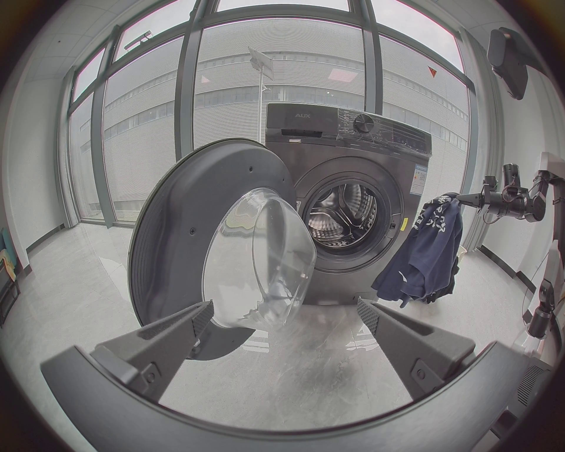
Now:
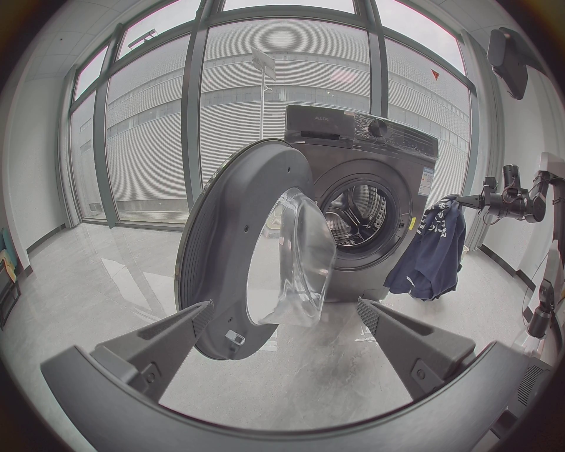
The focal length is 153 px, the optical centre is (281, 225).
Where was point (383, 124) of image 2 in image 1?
[369, 120]
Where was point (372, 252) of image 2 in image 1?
[363, 253]
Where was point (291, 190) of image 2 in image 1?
[257, 190]
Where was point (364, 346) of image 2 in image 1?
[353, 351]
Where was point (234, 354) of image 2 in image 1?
[197, 355]
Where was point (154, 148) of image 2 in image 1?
[149, 149]
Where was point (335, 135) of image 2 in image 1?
[318, 132]
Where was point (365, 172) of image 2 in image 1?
[351, 170]
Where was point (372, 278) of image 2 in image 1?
[363, 280]
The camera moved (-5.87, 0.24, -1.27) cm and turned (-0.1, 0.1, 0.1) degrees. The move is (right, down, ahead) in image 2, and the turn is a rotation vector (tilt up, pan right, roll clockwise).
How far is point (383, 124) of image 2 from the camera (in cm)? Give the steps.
In image 1: (369, 120)
Lens distortion: too large to triangulate
Depth by eye ≈ 37.3 cm
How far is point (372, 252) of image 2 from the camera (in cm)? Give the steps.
In image 1: (363, 253)
Lens distortion: too large to triangulate
Depth by eye ≈ 57.9 cm
